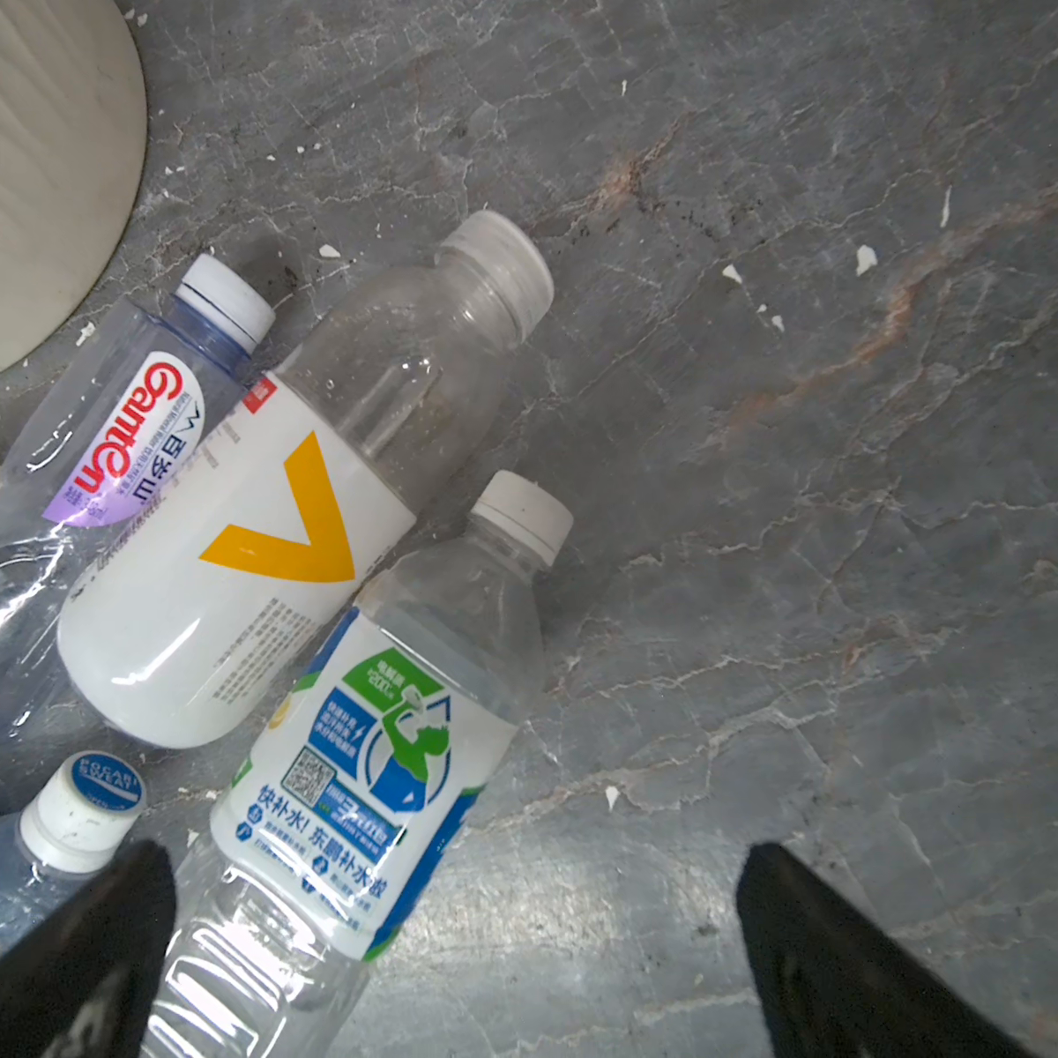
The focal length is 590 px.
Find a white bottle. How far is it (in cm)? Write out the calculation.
Pixel: (334, 821)
Edges: (268, 725), (451, 838)
Span in pixels = √((451 - 268)² + (838 - 725)²) = 215 px
Physical span ≈ 5.9 cm
Depth = focal length × physical span / span in pixels = 590 × 5.9 / 215 = 16.2 cm
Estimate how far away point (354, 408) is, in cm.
17.3
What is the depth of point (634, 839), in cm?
20.8
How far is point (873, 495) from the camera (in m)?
0.210
